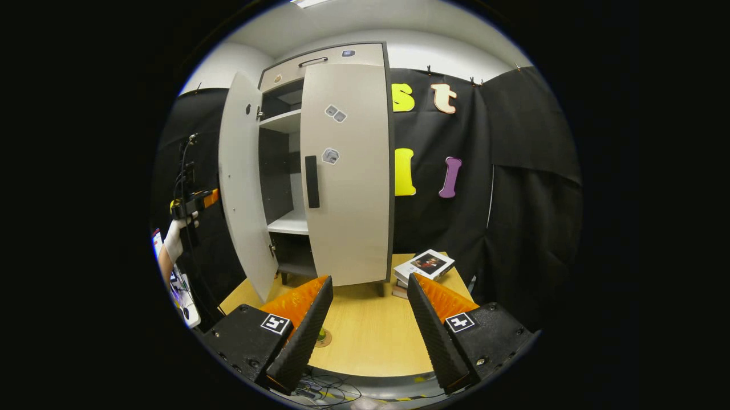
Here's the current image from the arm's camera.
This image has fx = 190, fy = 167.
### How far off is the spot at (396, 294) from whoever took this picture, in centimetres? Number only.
62.9

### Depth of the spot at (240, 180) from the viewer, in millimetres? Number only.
463

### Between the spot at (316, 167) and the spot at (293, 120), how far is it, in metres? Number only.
0.296

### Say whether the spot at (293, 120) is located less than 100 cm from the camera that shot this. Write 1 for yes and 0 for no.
1

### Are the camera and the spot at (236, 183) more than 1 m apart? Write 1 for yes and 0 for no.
0

